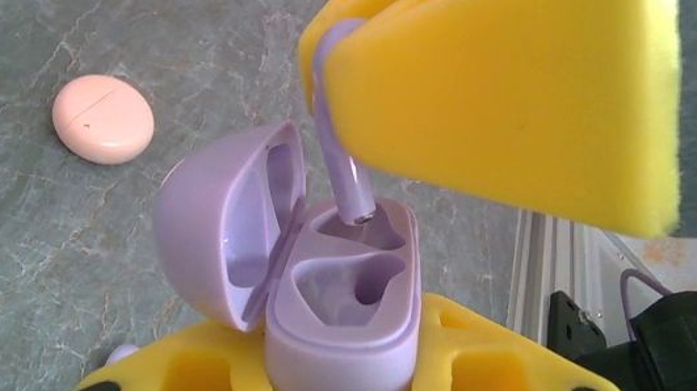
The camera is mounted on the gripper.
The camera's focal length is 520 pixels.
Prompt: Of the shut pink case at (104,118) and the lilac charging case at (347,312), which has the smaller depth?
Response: the lilac charging case

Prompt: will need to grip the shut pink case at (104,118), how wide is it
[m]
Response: 0.049 metres

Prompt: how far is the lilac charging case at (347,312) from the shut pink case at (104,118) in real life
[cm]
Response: 22.0 centimetres

